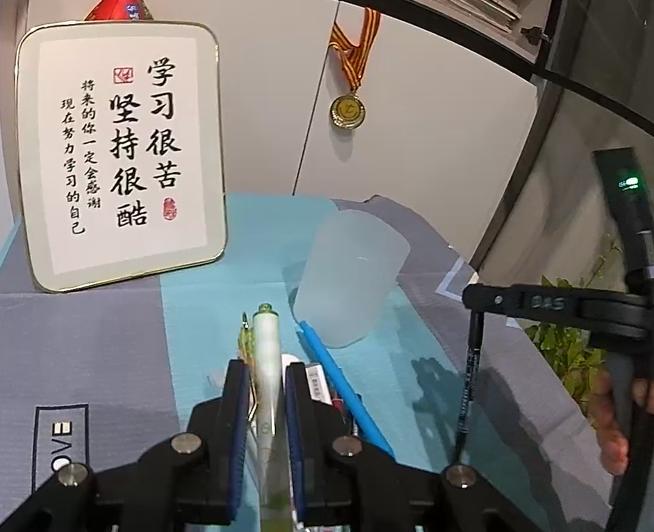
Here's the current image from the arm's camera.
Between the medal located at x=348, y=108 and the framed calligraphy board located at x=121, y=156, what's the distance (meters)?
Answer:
approx 0.448 meters
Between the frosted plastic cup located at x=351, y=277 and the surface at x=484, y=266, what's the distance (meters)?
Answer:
approx 0.879 meters
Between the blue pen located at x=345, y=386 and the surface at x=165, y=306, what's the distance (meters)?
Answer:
approx 0.163 meters
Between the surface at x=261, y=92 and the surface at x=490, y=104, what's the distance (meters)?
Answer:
approx 0.494 meters
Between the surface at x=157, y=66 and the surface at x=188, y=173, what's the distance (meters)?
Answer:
approx 0.109 meters
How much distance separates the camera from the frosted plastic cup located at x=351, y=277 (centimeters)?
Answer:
27.0 centimeters, roughly.
